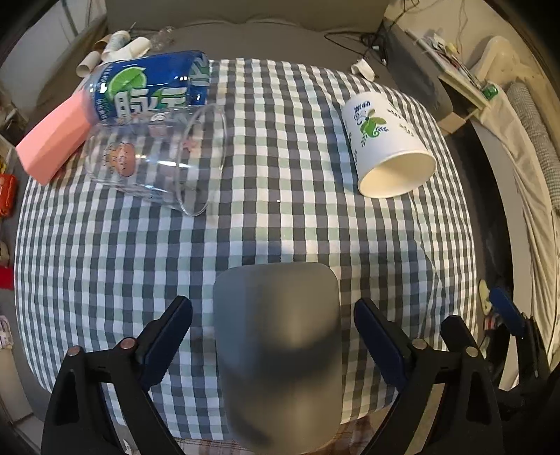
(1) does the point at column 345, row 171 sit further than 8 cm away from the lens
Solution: yes
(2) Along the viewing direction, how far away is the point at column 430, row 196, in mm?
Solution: about 185 mm
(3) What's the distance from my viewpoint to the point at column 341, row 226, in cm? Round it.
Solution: about 16 cm
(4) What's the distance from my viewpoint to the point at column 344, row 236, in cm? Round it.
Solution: about 16 cm
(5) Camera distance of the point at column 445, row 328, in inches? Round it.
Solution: about 4 in
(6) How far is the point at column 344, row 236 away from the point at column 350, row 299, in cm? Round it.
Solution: about 5 cm
